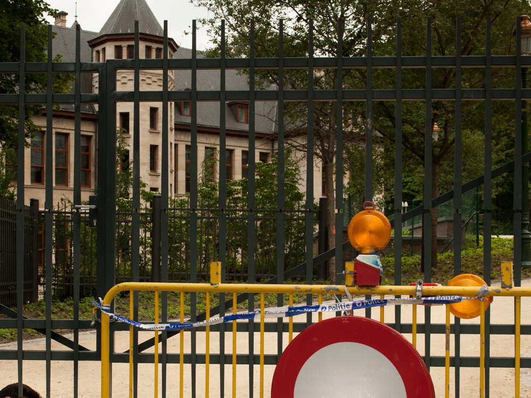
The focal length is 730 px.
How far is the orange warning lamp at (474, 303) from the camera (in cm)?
438.7
